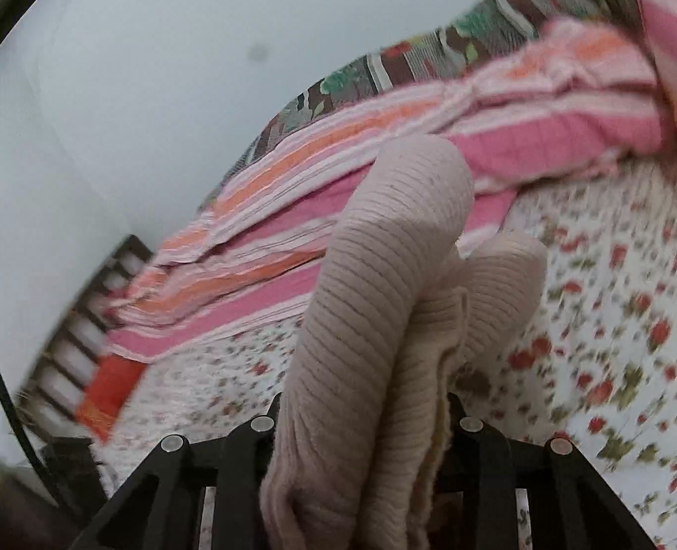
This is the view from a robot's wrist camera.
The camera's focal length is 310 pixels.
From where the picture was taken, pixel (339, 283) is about 70 millimetres away.
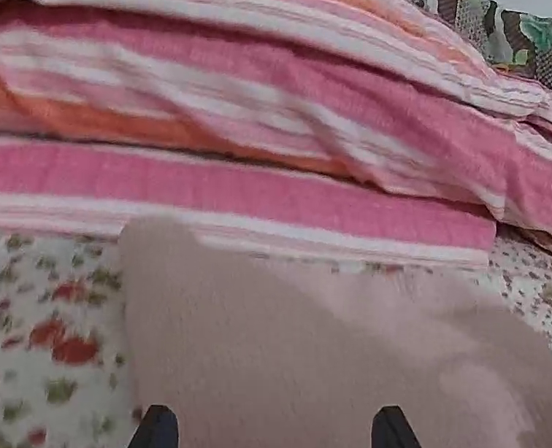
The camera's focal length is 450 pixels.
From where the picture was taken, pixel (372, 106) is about 373 millimetres away.
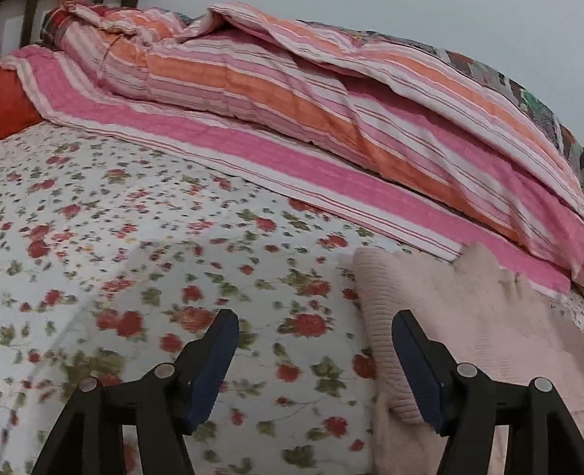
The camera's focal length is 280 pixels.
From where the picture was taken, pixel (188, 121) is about 369 millimetres away.
